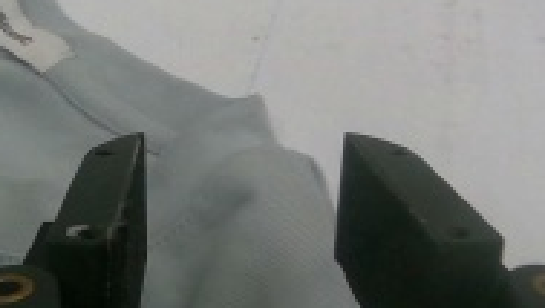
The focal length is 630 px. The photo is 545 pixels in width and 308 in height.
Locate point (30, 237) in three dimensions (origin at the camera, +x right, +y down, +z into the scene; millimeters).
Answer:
(-52, 18, 130)

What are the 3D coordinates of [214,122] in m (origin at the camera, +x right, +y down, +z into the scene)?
(-0.015, -0.008, 0.163)

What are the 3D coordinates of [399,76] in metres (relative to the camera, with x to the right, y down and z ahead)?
(0.037, -0.023, 0.194)

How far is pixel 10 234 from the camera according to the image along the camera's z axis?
13.0 centimetres

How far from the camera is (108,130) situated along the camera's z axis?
0.554ft

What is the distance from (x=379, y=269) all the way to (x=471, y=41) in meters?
0.134

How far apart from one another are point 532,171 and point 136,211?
0.122 m

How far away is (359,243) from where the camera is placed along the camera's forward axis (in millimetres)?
99

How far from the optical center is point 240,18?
0.666 feet

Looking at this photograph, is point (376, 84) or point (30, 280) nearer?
point (30, 280)

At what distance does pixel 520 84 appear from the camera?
196 mm

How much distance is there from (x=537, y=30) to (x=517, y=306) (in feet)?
0.538

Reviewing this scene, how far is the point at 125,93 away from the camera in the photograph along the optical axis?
17.7 centimetres

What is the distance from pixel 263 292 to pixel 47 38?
0.407ft

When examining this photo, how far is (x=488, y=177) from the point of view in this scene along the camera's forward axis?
174 mm

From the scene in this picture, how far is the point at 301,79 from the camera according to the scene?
18.9cm

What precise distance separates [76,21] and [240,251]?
118 mm

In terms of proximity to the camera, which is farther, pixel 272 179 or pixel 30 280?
pixel 272 179

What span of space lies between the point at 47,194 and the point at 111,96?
0.142 feet

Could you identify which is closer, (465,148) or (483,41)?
(465,148)

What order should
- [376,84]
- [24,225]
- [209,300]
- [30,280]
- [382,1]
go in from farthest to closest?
1. [382,1]
2. [376,84]
3. [24,225]
4. [209,300]
5. [30,280]

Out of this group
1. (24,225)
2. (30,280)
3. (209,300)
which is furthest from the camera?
(24,225)

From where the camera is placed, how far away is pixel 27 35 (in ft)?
0.617
